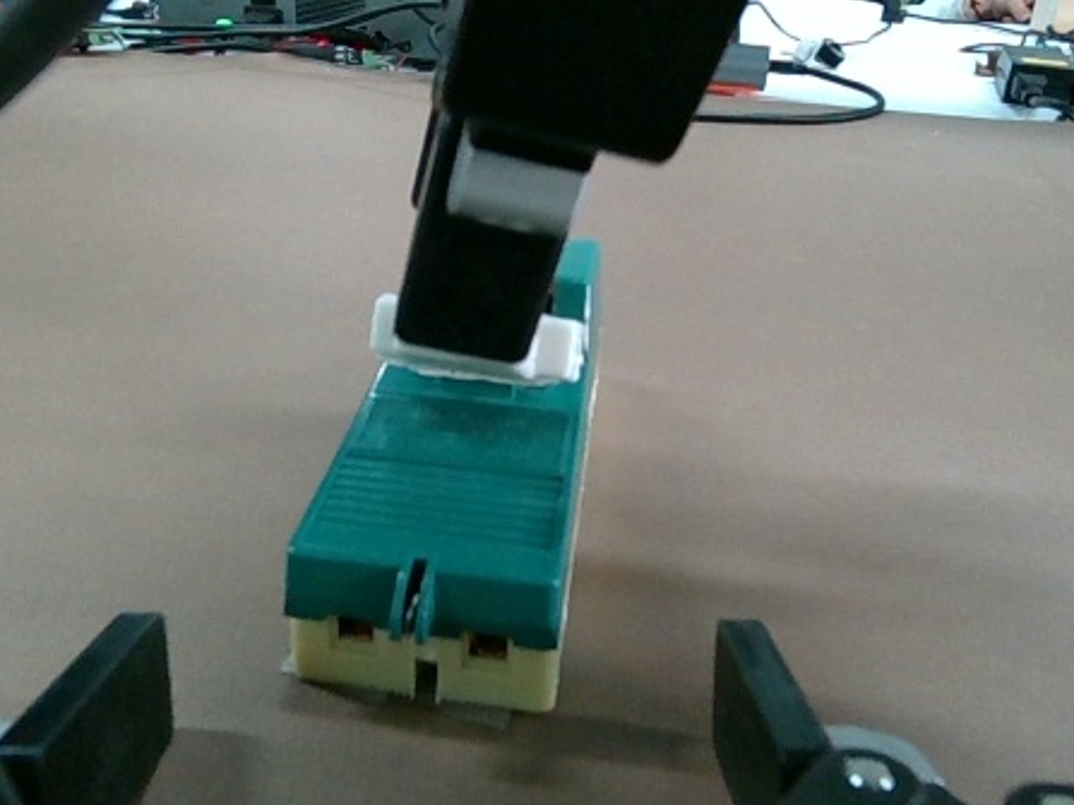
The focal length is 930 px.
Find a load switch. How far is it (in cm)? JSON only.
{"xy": [438, 527], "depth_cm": 15.2}
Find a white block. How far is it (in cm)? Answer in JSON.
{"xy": [551, 359], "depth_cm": 16.9}
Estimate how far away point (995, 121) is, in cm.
59.1
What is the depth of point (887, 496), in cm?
21.4
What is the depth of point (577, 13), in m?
0.11
